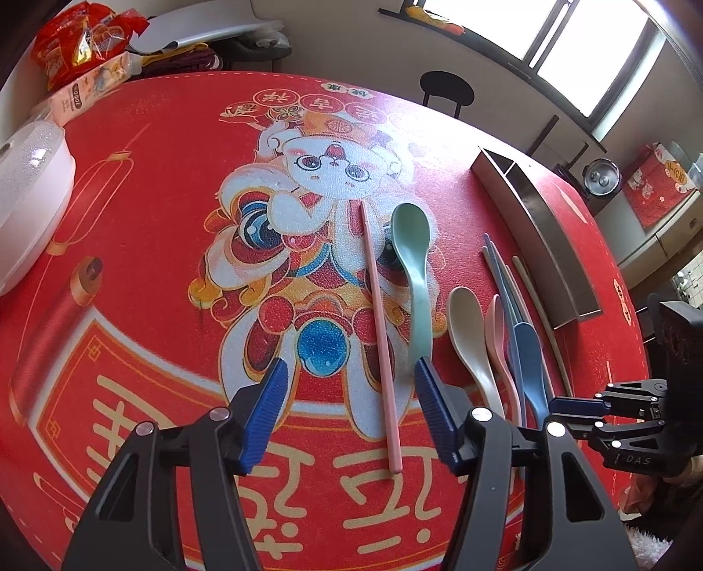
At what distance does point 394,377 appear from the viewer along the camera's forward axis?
7.03 inches

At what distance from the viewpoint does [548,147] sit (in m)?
1.087

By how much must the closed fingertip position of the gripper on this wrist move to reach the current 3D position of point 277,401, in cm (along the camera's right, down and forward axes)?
(-2.7, 0.7, -3.6)

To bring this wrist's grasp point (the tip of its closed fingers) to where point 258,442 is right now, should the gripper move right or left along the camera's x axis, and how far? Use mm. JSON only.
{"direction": "left", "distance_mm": 28}

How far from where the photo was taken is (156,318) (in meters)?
0.153

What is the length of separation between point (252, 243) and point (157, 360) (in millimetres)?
113

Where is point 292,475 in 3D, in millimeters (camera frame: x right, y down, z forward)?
(-34, 110, 132)

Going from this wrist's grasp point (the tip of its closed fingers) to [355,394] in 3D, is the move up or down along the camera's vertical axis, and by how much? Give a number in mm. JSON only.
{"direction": "down", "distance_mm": 31}

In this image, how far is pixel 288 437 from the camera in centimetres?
14.4

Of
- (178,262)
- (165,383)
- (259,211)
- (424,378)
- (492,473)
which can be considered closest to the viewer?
(492,473)

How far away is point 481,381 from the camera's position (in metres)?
0.174

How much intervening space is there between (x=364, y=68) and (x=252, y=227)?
1144mm

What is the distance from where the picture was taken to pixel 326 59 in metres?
0.834

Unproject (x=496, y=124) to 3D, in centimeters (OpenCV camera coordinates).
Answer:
(76.6, -87.2, 105.8)

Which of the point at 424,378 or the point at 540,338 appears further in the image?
the point at 540,338

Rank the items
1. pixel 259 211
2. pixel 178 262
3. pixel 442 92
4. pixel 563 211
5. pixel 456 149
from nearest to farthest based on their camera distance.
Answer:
1. pixel 178 262
2. pixel 259 211
3. pixel 456 149
4. pixel 563 211
5. pixel 442 92

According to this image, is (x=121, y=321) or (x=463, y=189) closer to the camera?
(x=121, y=321)

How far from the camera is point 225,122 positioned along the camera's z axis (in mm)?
273

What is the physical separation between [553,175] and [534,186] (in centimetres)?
37.9

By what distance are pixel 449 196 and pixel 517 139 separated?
1359mm

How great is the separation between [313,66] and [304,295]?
1190mm

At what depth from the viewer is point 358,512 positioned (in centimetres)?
12.8

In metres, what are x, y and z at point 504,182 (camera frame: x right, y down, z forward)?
(0.208, -0.147, 0.299)

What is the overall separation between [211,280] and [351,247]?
114 mm

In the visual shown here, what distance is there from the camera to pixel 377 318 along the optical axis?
193 millimetres

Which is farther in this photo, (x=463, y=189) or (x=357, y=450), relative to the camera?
(x=463, y=189)

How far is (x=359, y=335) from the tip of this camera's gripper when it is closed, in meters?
0.057
